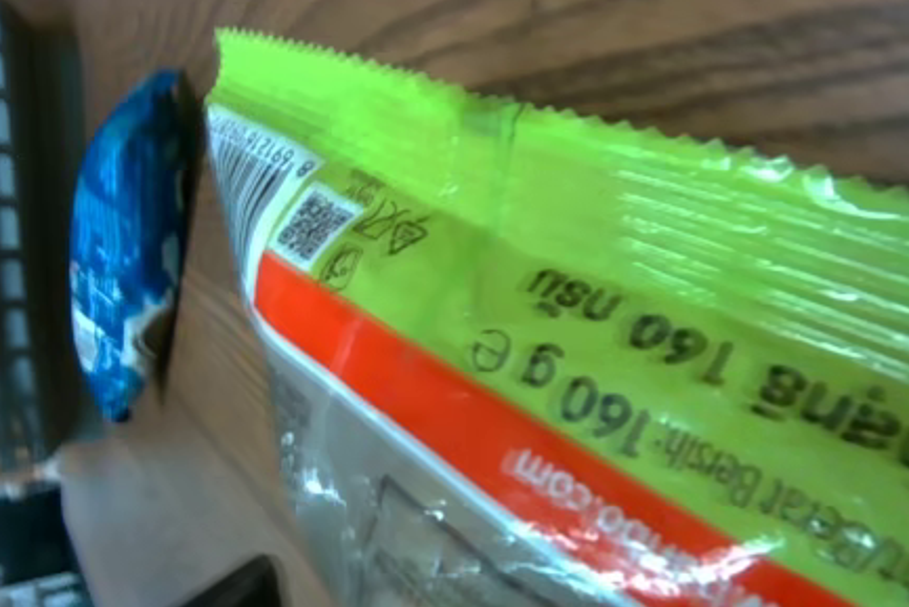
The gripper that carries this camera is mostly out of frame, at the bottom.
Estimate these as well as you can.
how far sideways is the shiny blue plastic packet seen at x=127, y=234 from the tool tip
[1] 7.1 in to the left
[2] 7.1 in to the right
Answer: 1
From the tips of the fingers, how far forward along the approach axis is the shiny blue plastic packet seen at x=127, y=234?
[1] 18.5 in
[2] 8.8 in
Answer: 2
